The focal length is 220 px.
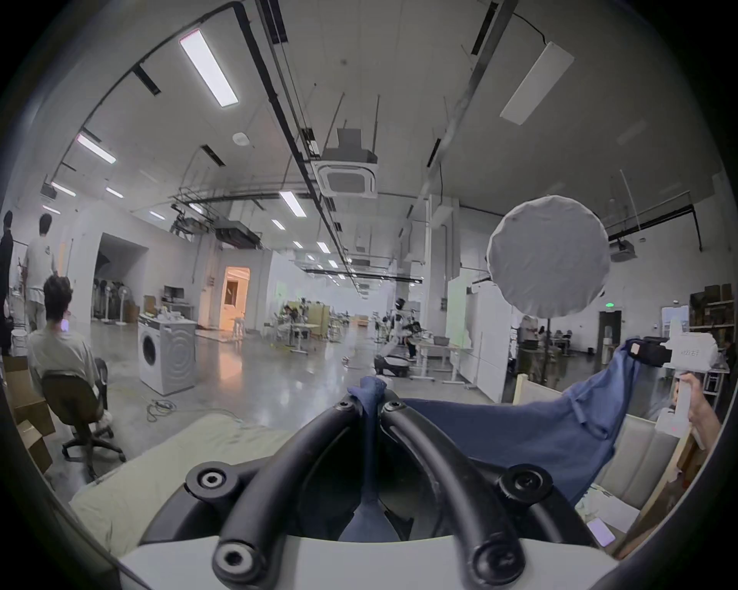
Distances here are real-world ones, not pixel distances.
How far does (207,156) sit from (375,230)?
6802 millimetres

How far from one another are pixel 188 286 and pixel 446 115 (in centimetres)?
890.5

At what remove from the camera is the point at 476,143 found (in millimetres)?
3896

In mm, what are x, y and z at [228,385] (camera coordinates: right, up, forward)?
(-1969, -1248, 2479)

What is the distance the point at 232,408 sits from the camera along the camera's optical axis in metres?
1.88

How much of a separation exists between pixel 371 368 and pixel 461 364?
1.96 metres

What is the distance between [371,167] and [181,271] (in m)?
7.10

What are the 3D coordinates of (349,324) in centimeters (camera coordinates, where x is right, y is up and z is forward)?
(-70.9, -102.7, 783.9)

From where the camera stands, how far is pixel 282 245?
25.609 ft

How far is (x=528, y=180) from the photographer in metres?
4.64

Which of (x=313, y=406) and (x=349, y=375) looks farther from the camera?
(x=349, y=375)

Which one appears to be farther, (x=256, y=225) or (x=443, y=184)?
(x=256, y=225)

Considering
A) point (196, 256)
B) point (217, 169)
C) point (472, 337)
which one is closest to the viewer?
point (472, 337)

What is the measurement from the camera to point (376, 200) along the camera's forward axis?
709.5cm

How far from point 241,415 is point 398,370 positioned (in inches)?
115.50

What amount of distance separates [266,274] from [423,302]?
5.20 metres

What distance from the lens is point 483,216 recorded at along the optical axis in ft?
22.83

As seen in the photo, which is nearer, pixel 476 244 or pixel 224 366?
pixel 224 366

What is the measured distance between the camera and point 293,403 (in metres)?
2.43

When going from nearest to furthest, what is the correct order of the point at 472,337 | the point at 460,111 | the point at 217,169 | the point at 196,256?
the point at 460,111 → the point at 472,337 → the point at 217,169 → the point at 196,256

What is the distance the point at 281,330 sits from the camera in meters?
6.37

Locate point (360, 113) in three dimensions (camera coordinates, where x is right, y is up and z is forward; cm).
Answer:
(-19.7, 387.0, 360.4)

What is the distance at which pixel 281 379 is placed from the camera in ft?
10.63
